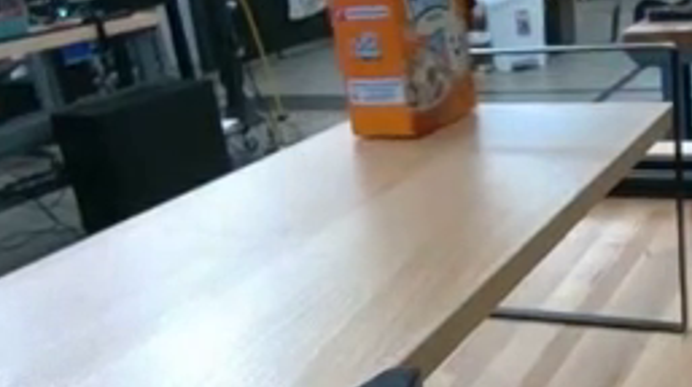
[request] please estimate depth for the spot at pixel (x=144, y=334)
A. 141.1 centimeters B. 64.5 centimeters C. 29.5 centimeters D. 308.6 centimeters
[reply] C
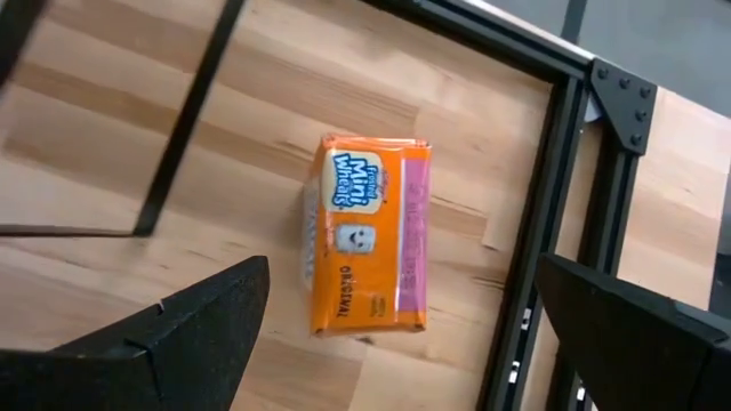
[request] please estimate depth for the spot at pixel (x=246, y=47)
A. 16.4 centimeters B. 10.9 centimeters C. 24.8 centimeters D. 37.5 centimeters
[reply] C
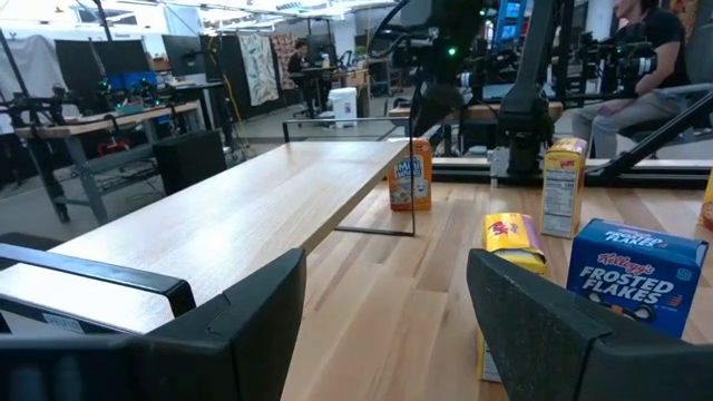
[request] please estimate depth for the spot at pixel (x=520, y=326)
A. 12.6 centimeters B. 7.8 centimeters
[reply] B
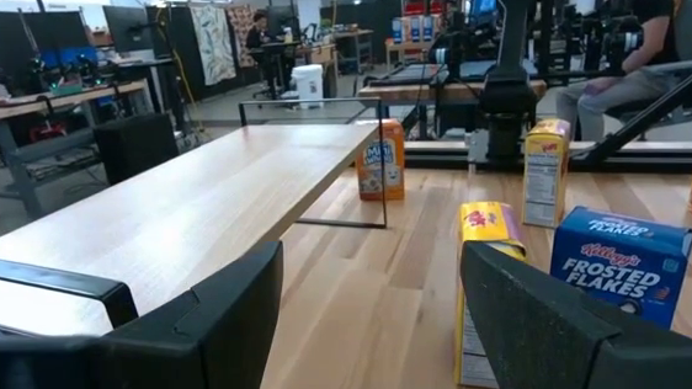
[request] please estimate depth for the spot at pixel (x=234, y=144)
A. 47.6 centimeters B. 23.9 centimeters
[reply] A
